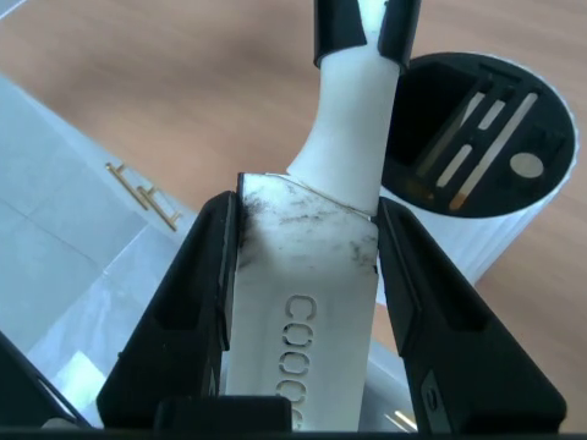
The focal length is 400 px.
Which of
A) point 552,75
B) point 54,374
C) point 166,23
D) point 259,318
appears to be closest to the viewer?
point 259,318

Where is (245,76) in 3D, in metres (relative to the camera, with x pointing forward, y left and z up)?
(0.642, 0.079, 0.233)

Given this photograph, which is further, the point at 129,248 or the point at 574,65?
the point at 129,248

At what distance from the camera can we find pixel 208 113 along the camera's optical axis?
610 mm

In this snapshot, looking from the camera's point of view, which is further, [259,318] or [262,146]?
[262,146]

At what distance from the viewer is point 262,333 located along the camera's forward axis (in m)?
0.130

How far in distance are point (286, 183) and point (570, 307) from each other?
1.338 feet

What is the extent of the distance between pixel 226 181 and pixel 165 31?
39.8cm

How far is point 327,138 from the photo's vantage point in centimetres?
12.8

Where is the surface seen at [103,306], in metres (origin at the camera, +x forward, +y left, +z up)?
(1.267, 0.621, -0.282)

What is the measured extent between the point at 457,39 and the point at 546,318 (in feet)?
1.433

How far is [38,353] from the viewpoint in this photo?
1204 mm

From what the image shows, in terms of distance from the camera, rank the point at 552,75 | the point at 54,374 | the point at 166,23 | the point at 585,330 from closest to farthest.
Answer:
the point at 585,330, the point at 552,75, the point at 166,23, the point at 54,374

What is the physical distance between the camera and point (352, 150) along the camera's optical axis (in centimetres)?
12.9

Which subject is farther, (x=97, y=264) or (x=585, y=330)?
(x=97, y=264)

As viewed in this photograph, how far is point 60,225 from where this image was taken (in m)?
1.056

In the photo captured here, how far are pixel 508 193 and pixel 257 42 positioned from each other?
0.556m

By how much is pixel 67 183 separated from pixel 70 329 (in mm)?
513

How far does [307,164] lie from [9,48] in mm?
910

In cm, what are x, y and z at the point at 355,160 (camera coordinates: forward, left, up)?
(12.9, -2.0, 1.9)

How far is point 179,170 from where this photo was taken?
559 millimetres

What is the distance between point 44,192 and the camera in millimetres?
972

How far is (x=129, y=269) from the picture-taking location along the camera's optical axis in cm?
134.6
